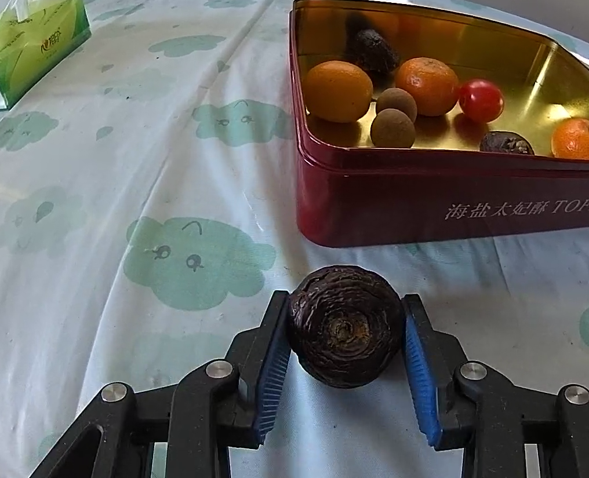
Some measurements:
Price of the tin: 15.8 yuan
What's the distance from my viewpoint to the surface at (x=319, y=223)? Answer in a sentence.
The camera is separated from the surface at (x=319, y=223) by 13.9 centimetres.

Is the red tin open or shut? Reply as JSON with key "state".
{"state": "open"}

Checking: how far is the red toffee tin at (x=460, y=212) from my camera right now? Answer in a sentence.
The camera is separated from the red toffee tin at (x=460, y=212) by 13.4 centimetres.

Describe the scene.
A black gripper with blue pads is around a dark brown, wrinkled round object above a pale cloth with green cloud-like patterns. Behind it is a dark red tin with a gold interior, holding orange, red, brown and dark round items. Part of a green package is visible at the upper left.

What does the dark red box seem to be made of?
It seems to be made of metal, with a shiny gold inside.

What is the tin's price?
The tin's price is 15.8 yuan.

